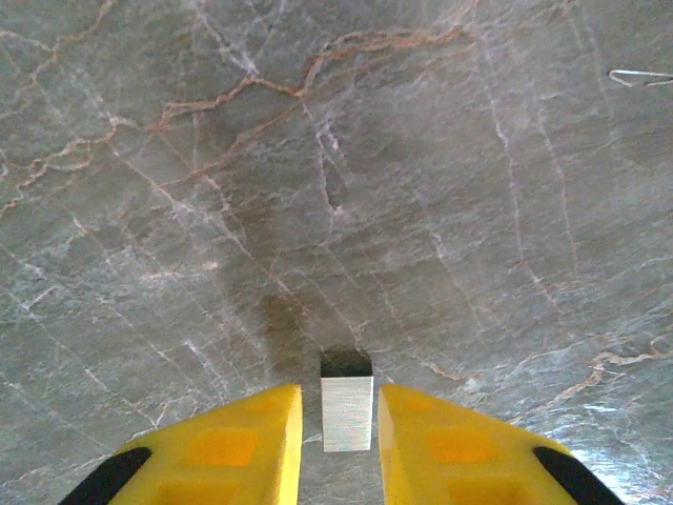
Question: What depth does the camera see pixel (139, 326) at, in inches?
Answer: 3.7 in

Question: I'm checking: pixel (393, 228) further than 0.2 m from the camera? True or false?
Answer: false

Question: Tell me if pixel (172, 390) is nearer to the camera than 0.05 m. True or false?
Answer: false

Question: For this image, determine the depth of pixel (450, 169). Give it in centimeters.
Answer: 7.9 cm

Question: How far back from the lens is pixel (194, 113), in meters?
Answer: 0.073 m

